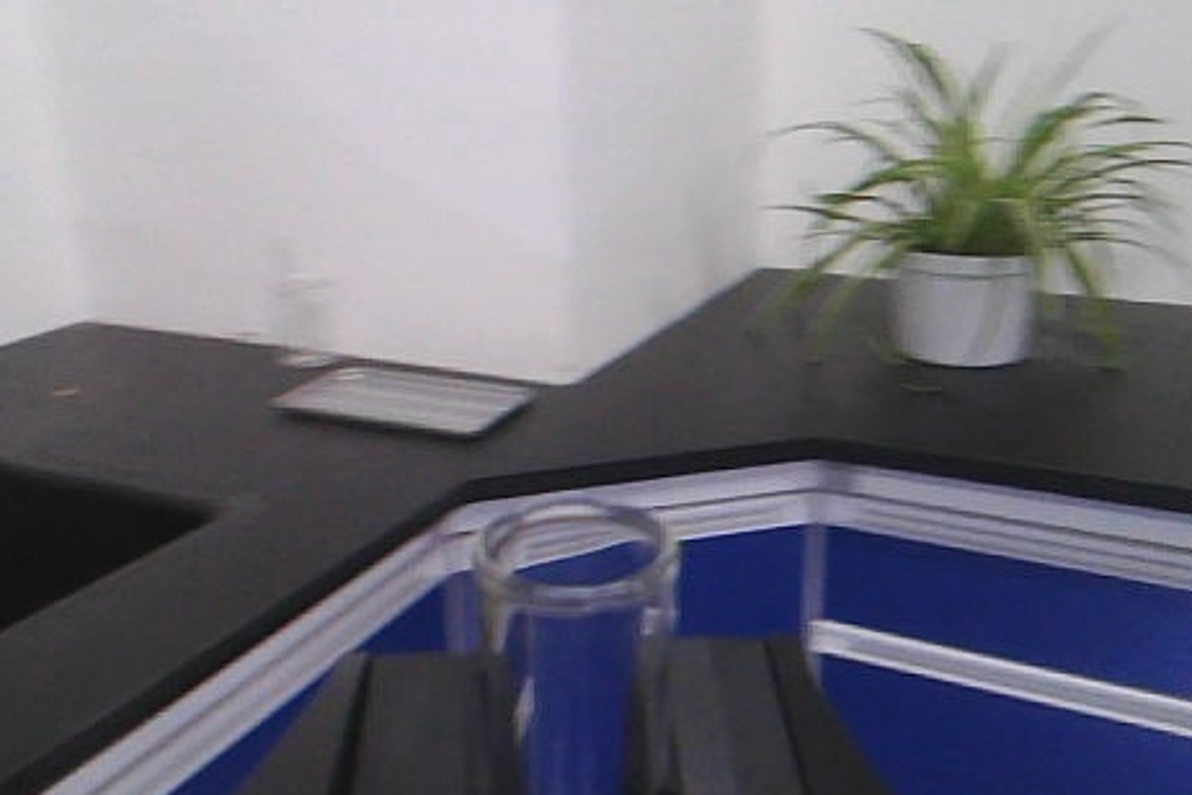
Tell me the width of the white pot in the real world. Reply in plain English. It's about 0.15 meters across.
